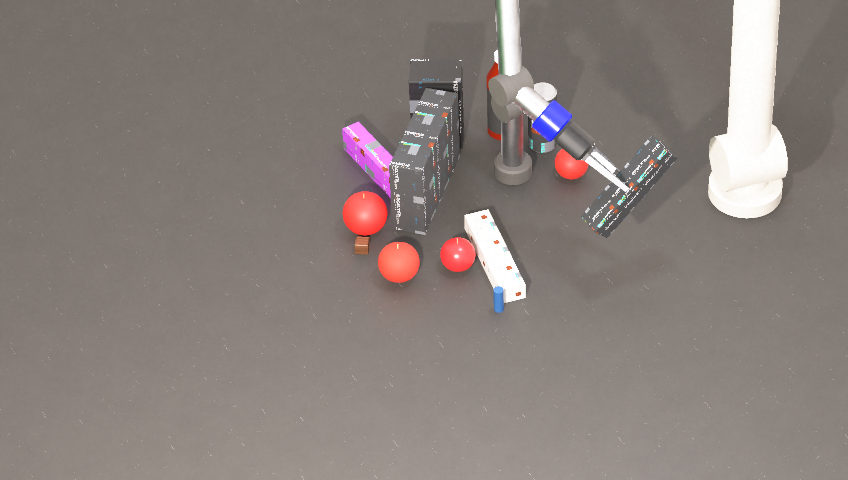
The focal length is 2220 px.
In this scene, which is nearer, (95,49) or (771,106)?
(771,106)

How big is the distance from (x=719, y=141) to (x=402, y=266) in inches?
24.07

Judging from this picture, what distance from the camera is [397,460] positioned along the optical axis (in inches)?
142.70

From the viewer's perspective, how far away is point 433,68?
4.09m

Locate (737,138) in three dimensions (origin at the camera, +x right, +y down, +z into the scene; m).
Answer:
(0.555, -0.180, 3.924)

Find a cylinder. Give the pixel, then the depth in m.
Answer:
(498, 299), 3.836 m

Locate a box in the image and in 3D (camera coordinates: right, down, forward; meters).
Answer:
[424,161], at (0.001, -0.139, 3.915)

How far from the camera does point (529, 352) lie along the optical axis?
3.79 metres

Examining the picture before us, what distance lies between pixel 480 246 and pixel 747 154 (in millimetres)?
502

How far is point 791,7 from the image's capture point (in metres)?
4.44

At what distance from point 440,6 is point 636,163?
86.5 centimetres

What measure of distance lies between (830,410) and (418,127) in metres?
0.89

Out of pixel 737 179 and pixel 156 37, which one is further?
pixel 156 37

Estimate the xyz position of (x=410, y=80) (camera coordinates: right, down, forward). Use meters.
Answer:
(-0.025, -0.292, 4.065)

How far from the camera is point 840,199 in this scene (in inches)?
158.91

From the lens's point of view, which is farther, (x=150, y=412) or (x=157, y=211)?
(x=157, y=211)

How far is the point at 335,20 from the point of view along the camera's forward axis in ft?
14.64

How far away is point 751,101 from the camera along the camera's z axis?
3.86 m

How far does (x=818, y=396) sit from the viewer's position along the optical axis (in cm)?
369.4
